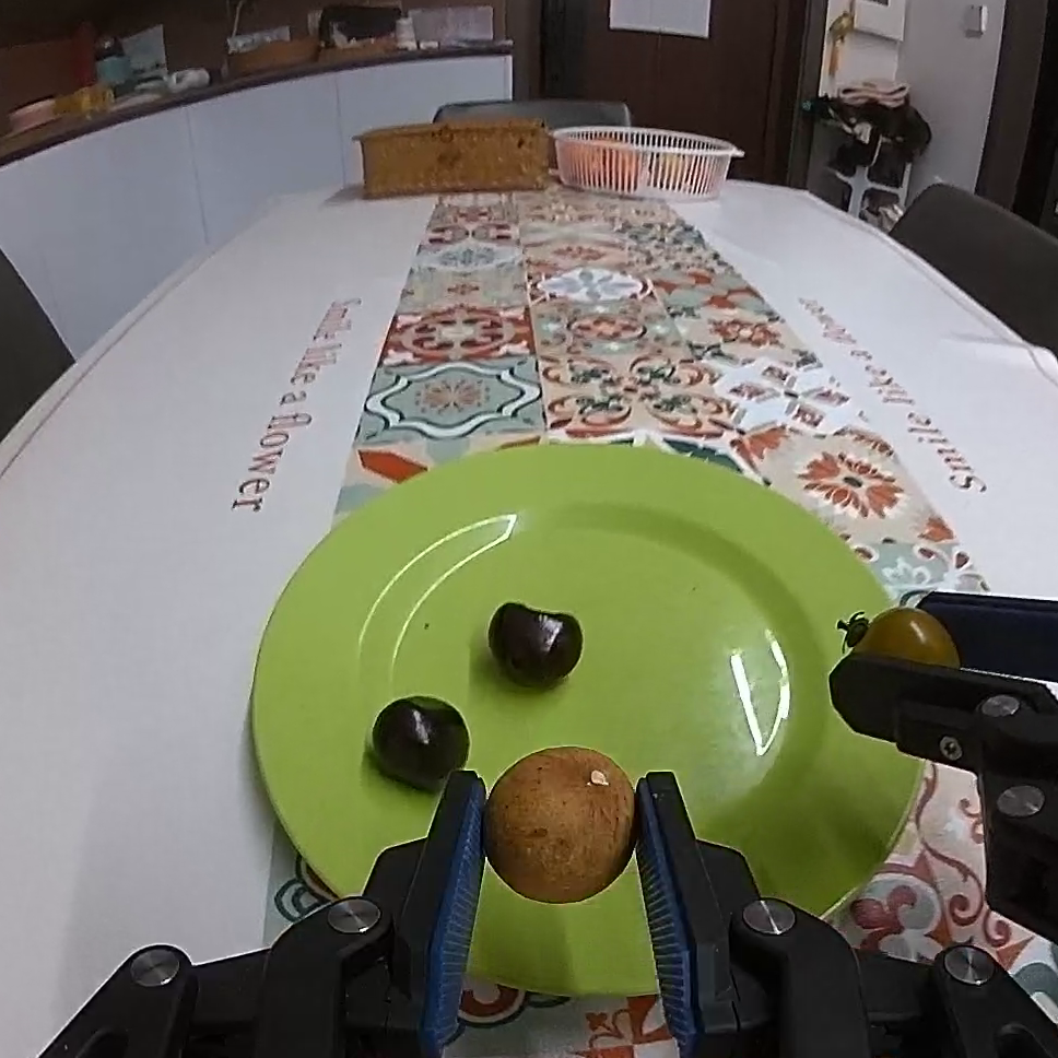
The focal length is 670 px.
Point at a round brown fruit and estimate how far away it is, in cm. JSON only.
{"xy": [557, 832], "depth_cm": 10.2}
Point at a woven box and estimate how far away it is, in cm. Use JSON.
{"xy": [491, 156], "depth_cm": 72.9}
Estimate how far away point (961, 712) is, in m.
0.106
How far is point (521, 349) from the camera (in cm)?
39.9
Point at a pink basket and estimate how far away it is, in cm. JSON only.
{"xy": [595, 156], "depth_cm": 72.3}
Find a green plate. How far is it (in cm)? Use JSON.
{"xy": [709, 595], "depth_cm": 24.5}
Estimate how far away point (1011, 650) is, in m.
0.129
